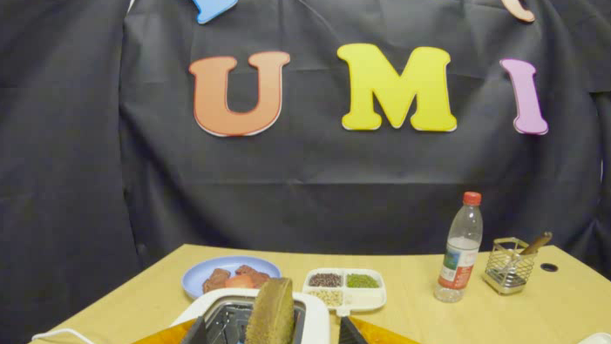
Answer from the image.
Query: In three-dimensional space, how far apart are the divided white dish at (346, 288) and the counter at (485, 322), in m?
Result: 0.288 meters or so.
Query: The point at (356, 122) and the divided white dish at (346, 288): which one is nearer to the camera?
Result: The divided white dish at (346, 288), by the look of it.
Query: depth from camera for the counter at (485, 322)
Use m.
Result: Maybe 0.338 meters.
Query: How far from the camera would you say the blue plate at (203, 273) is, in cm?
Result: It's about 55.3 centimeters away.
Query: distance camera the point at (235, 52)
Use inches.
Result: Looks like 32.2 inches.
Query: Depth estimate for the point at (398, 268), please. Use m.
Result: 0.611 meters, roughly.
